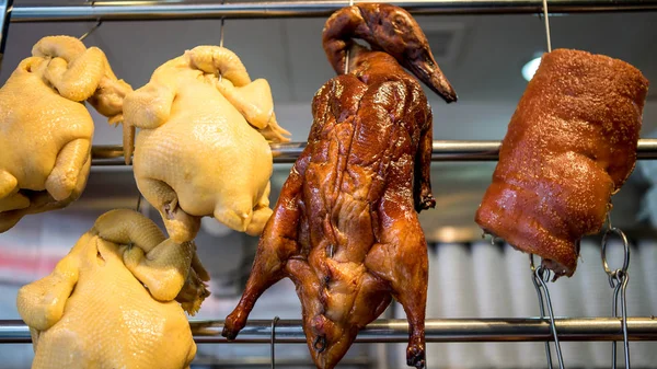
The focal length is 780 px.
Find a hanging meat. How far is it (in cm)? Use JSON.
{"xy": [564, 154], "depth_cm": 91.6}
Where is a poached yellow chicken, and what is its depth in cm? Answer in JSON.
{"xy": [205, 142], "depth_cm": 85.4}
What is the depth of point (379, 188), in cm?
82.7
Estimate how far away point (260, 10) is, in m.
1.09
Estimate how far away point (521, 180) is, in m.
0.92
